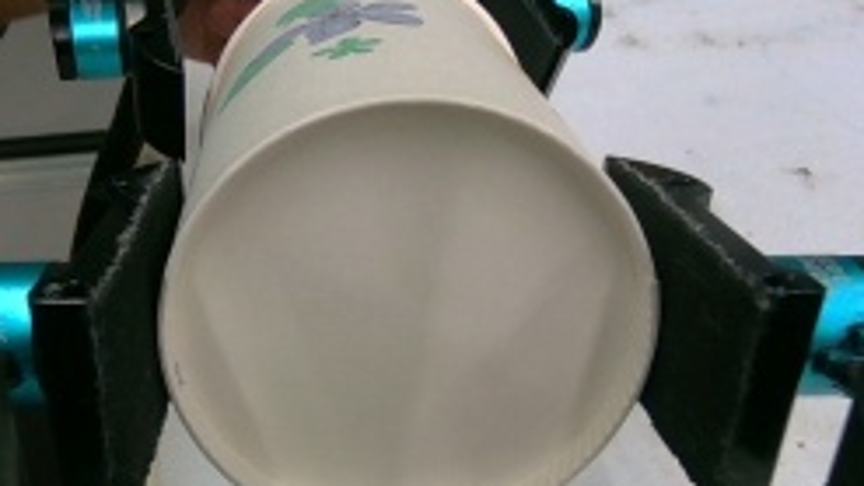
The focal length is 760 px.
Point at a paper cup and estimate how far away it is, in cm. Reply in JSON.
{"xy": [407, 337], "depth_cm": 8.2}
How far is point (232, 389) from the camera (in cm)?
8.6
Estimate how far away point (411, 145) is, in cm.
7.4
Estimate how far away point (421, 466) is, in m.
0.086
